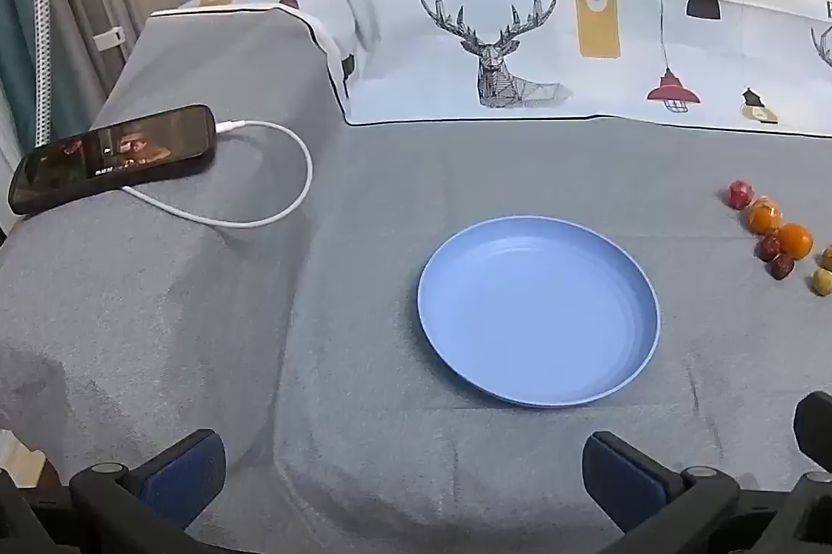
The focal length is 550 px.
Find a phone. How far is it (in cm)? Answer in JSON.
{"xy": [170, 144], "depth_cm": 35.7}
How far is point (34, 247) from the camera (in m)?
0.31
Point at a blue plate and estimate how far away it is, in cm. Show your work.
Pixel: (541, 311)
Opposite edges: (418, 311), (659, 311)
Span in pixels = 659 - 418 = 241 px
Real span ≈ 19.7 cm
Distance = focal length × real span / span in pixels = 550 × 19.7 / 241 = 45.0 cm
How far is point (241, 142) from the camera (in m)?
0.40
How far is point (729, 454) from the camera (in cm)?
34.9
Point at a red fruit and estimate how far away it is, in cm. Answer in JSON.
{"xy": [739, 194], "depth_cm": 51.3}
